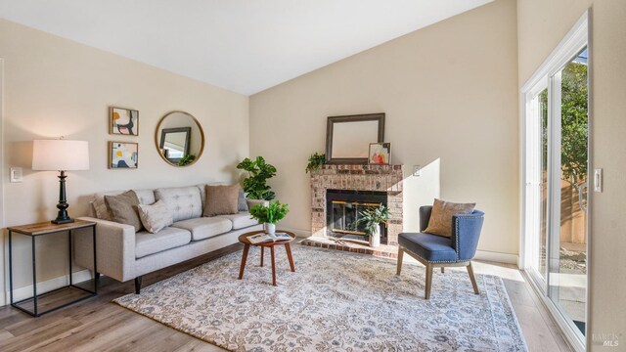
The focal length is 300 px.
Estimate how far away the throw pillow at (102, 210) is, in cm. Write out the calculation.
Endpoints: (96, 198), (103, 220)
Physical size ≈ 24.1 cm
Apparent size = √((103 - 96)² + (220 - 198)²) = 23 px
Distance = focal length × physical size / apparent size = 300 × 24.1 / 23 = 314.3 cm
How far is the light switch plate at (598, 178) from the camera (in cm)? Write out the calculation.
Endpoints: (598, 168), (598, 192)
Physical size ≈ 12.7 cm
Apparent size = 192 - 168 = 24 px
Distance = focal length × physical size / apparent size = 300 × 12.7 / 24 = 158.8 cm
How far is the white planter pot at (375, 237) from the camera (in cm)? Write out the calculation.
Endpoints: (375, 223), (375, 247)
Physical size ≈ 34.3 cm
Apparent size = 247 - 223 = 24 px
Distance = focal length × physical size / apparent size = 300 × 34.3 / 24 = 428.8 cm
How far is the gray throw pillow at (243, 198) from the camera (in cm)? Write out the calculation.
Endpoints: (240, 187), (240, 211)
Physical size ≈ 37.2 cm
Apparent size = 211 - 187 = 24 px
Distance = focal length × physical size / apparent size = 300 × 37.2 / 24 = 465.0 cm
